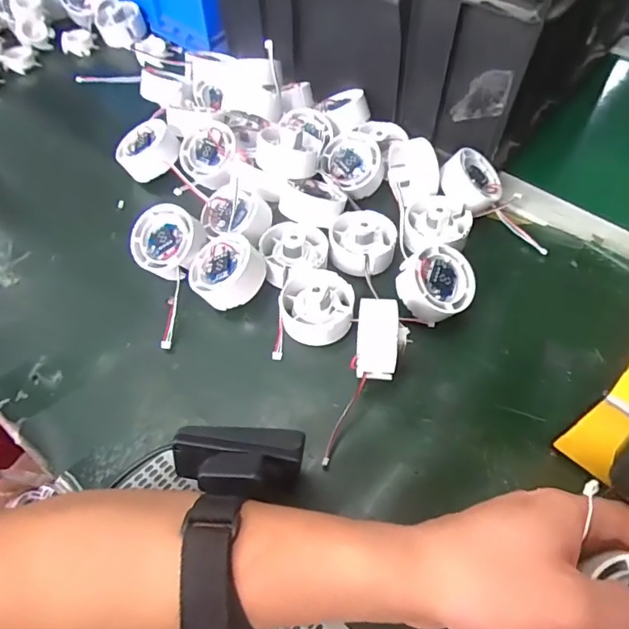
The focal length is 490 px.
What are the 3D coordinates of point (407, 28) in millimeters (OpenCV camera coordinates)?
(79, -240, 420)

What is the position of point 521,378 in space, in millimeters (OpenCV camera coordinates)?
(146, 46, 339)

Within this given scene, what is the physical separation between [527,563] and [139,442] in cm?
23.8

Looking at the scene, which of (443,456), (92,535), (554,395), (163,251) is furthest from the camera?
(163,251)

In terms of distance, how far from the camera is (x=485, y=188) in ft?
1.409

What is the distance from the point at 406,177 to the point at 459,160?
0.046 metres

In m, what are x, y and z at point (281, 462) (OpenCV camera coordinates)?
(-0.017, 0.078, 0.252)

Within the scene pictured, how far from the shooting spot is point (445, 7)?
40.9 centimetres

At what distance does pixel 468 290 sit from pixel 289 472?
200 mm

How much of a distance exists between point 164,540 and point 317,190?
29.3 centimetres

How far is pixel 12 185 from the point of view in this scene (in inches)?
23.11

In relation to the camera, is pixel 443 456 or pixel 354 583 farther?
pixel 443 456

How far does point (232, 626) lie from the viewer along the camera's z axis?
0.211 metres

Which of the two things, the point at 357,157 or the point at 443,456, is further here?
the point at 357,157

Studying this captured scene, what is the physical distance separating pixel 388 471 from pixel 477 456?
0.191ft

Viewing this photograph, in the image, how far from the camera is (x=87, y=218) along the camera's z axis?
2.057ft

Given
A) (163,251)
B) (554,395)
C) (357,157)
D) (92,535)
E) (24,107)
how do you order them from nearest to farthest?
1. (92,535)
2. (554,395)
3. (163,251)
4. (357,157)
5. (24,107)

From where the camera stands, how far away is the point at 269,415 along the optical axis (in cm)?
33.6

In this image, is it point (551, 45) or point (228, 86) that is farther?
point (228, 86)

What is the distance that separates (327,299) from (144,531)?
0.192m

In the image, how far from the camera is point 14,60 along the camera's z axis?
58.1 centimetres

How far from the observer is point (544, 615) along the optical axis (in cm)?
19.1

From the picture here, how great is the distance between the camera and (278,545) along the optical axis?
0.700ft
